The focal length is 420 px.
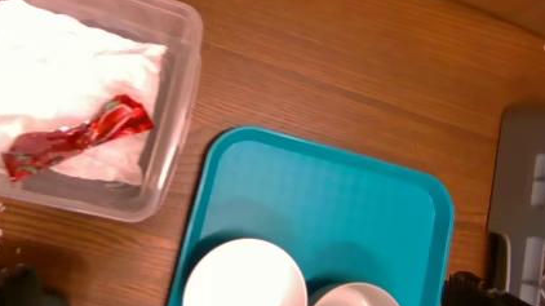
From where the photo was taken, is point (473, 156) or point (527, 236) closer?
point (527, 236)

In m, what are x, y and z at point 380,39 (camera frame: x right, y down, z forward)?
(0.130, -0.138, 0.515)

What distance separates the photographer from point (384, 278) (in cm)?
49.7

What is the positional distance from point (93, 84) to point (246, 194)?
192 mm

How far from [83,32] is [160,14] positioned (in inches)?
3.66

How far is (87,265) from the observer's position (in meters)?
0.405

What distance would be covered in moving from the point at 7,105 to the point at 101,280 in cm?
19.0

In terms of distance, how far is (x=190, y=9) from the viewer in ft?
1.117

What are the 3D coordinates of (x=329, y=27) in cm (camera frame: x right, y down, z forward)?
(6.7, -14.8, 49.6)

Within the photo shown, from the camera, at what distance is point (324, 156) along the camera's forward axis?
48.0 centimetres

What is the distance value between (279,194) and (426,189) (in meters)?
0.183

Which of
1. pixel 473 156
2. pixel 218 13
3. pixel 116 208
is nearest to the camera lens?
pixel 116 208

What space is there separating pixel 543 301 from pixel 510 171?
15.0 cm

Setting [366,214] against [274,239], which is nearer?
[274,239]

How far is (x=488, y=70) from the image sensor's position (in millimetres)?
560

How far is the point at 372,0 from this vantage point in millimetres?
514

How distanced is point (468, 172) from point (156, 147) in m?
0.383

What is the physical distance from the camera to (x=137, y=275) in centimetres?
41.9

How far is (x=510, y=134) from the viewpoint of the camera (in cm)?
54.2

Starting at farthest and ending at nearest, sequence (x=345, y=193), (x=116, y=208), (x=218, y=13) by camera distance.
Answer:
(x=345, y=193) → (x=218, y=13) → (x=116, y=208)

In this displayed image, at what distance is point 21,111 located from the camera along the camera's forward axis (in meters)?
0.368

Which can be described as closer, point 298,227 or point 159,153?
point 159,153

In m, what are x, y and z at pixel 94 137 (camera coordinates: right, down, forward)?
(-0.166, -0.014, 0.382)
